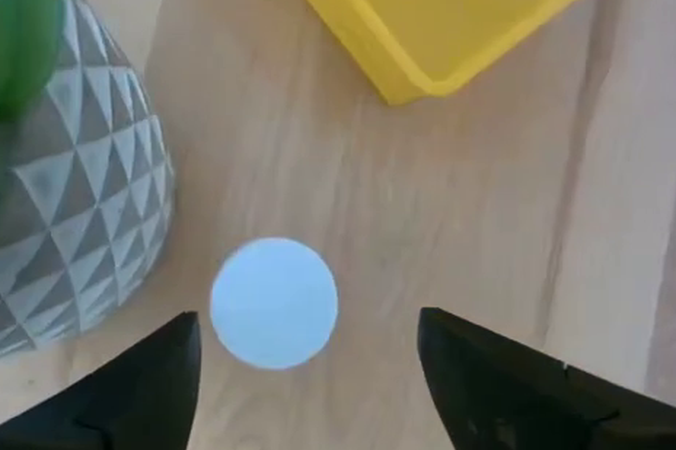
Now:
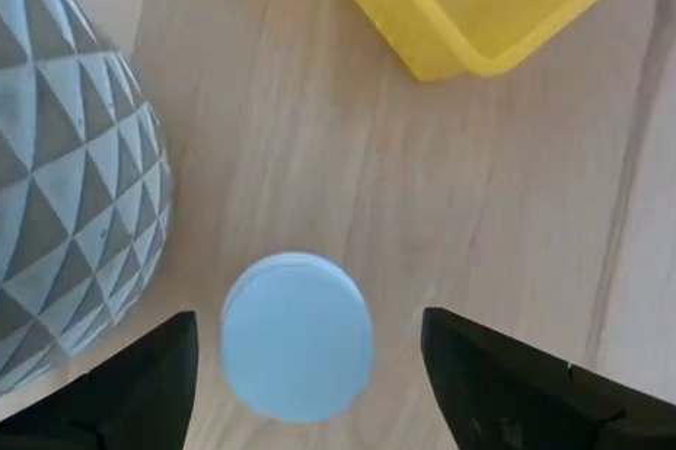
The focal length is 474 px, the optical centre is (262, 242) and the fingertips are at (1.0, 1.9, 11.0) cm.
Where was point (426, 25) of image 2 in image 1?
[385, 54]
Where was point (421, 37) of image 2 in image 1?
[384, 63]
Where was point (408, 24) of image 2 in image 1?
[374, 53]
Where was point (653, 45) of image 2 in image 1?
[587, 77]
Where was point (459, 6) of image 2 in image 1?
[413, 39]
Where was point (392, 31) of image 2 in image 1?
[364, 59]
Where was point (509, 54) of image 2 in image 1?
[455, 77]
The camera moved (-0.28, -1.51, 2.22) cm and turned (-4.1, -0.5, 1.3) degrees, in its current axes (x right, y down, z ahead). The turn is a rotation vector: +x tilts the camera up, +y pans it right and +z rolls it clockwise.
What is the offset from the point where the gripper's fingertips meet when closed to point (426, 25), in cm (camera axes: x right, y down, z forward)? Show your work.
Match in image 1: (385, 54)
Lens distortion: small
Corrected for the turn = (385, 54) rotated by (4.1, 0.5, -1.3) degrees = (389, 10)
Parallax in x = 389 − 426 = -37 px
Pixels from centre = 389 − 262 = 127 px
Depth = (focal length × move right − pixels from centre × move ahead) ÷ parallax = (474 × (-0.28) − 127 × 2.22) ÷ (-37) = (-132.72 − 281.94) ÷ (-37) = -414.66 ÷ (-37) = 11.2 cm
Right of the camera = (x − centre x) × depth ÷ focal length = (426 − 262) × 11.2 ÷ 474 = 3.9 cm
Down from the camera = (y − centre y) × depth ÷ focal length = (25 − 242) × 11.2 ÷ 474 = -5.1 cm
Offset = (right, down, depth) − fingertips = (3.9, -5.1, 11.2) − (1.0, 1.9, 11.0) = (2.9, -7.0, 0.2) cm
Would the fingertips close on that exact spot? no
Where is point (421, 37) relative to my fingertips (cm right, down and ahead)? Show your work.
Match in image 1: (384, 63)
Lens distortion: small
Corrected for the turn = (384, 63) rotated by (4.1, 0.5, -1.3) degrees = (388, 20)
Parallax in x = 388 − 421 = -33 px
Pixels from centre = 388 − 262 = 126 px
Depth = (focal length × move right − pixels from centre × move ahead) ÷ parallax = (474 × (-0.28) − 126 × 2.22) ÷ (-33) = (-132.72 − 279.72) ÷ (-33) = -412.44 ÷ (-33) = 12.5 cm
Right of the camera = (x − centre x) × depth ÷ focal length = (421 − 262) × 12.5 ÷ 474 = 4.2 cm
Down from the camera = (y − centre y) × depth ÷ focal length = (37 − 242) × 12.5 ÷ 474 = -5.4 cm
Offset = (right, down, depth) − fingertips = (4.2, -5.4, 12.5) − (1.0, 1.9, 11.0) = (3.2, -7.3, 1.5) cm
Would the fingertips close on that exact spot? no
